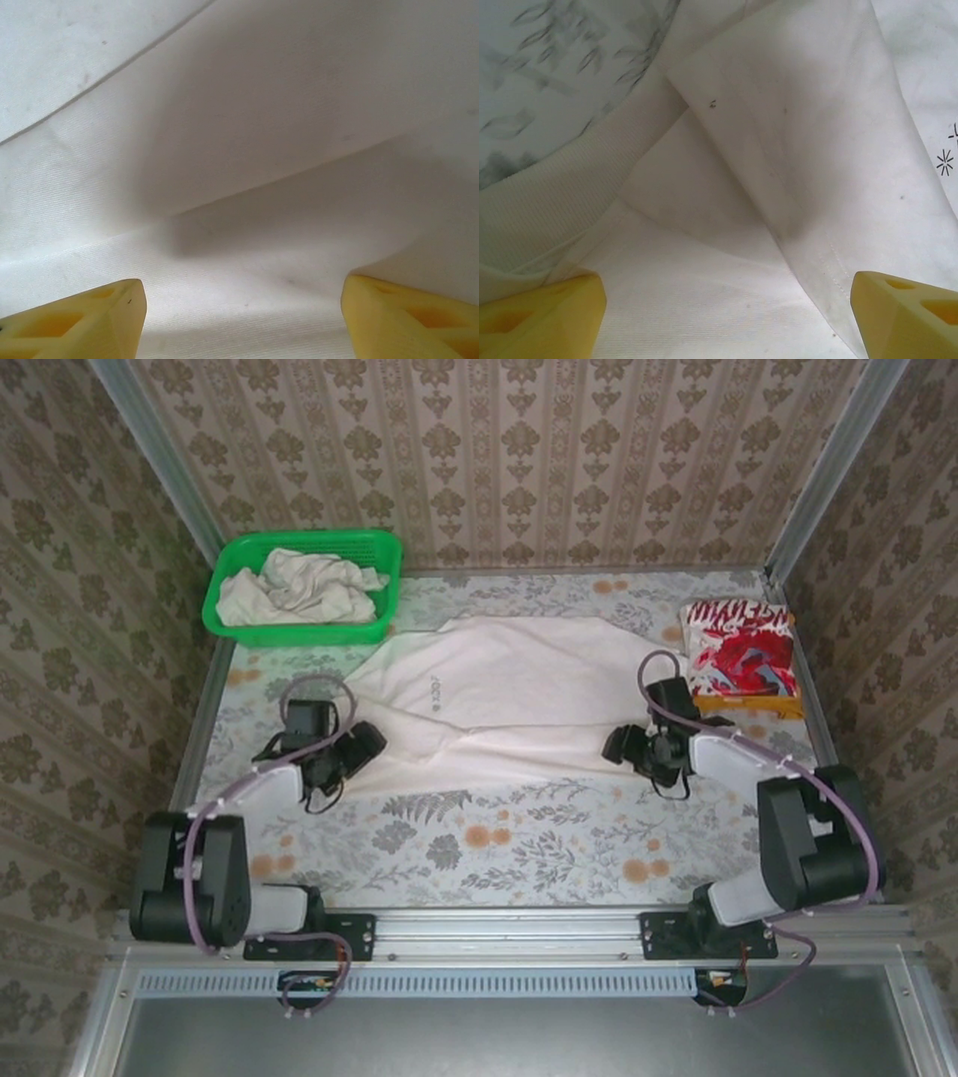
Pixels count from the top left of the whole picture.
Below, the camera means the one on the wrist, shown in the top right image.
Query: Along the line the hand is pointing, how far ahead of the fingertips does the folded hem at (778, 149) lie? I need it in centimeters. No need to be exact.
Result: about 5cm
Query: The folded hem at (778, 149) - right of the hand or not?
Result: yes
